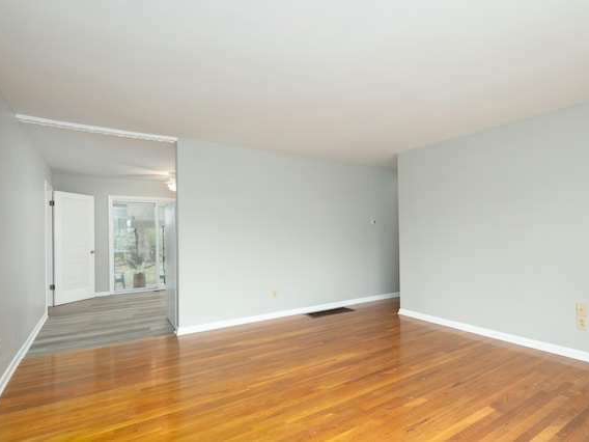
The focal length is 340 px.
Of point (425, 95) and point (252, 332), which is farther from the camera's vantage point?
point (252, 332)

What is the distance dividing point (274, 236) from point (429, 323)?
2.42 metres

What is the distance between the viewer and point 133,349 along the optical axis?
3.70 meters

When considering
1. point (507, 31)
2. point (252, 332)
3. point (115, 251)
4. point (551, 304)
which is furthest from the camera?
point (115, 251)

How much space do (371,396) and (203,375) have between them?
1438mm

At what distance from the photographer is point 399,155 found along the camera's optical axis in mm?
4920

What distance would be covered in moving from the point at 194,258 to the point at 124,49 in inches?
102

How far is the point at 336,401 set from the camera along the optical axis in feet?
7.98

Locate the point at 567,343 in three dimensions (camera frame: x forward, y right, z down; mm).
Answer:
(3133, 2624, 1179)

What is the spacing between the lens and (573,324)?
310 cm

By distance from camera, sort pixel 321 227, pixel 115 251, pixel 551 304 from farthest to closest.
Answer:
pixel 115 251 → pixel 321 227 → pixel 551 304

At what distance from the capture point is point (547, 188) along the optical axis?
3.30 metres

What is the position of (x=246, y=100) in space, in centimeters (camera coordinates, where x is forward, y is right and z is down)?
(299, -42, -106)

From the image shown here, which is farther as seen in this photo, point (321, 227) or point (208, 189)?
point (321, 227)

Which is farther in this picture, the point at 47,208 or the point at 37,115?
the point at 47,208

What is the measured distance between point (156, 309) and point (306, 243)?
2.68 m

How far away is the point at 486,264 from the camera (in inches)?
151

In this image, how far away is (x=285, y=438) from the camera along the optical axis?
2.01 metres

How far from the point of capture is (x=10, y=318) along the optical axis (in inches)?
120

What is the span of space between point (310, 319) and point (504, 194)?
9.52ft

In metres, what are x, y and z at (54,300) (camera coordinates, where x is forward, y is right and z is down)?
(6.04, -4.14, 1.37)

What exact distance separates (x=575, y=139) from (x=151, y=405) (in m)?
4.28

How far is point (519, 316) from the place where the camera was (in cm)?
351
